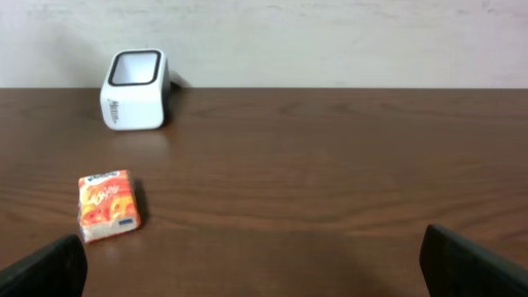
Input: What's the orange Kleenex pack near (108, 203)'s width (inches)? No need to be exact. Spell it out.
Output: two inches
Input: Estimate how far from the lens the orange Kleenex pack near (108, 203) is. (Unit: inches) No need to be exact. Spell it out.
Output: twelve inches
